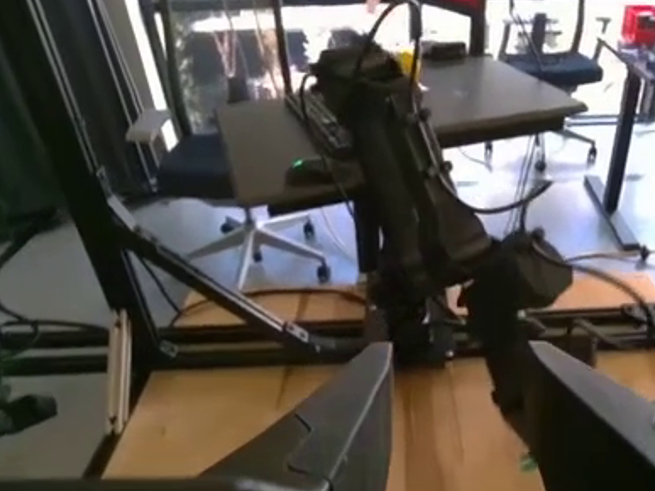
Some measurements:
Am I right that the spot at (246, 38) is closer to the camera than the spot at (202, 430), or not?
no
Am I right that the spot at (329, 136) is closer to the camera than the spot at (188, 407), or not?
no
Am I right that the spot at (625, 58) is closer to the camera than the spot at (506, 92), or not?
no
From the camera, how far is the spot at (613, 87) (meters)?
3.46 metres
